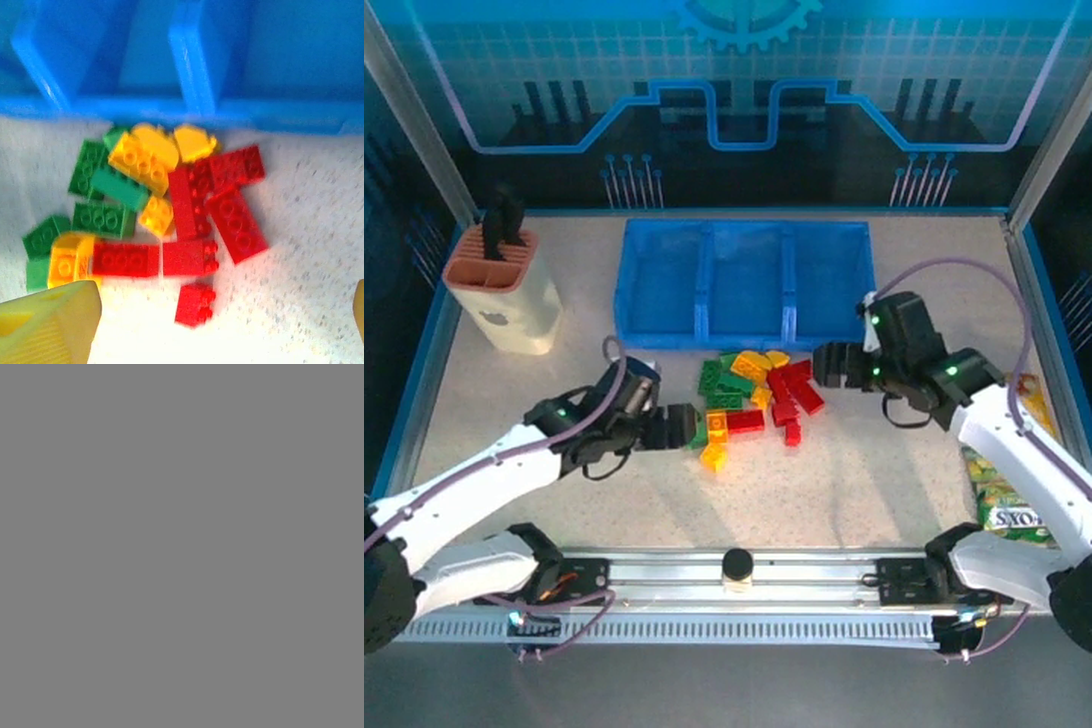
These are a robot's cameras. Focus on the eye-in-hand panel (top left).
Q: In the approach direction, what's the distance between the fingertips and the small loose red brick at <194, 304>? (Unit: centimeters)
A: 10.8cm
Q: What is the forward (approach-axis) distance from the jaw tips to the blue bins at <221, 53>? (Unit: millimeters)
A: 195mm
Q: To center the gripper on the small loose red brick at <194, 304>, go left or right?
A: left
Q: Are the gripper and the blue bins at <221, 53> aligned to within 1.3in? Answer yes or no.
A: no
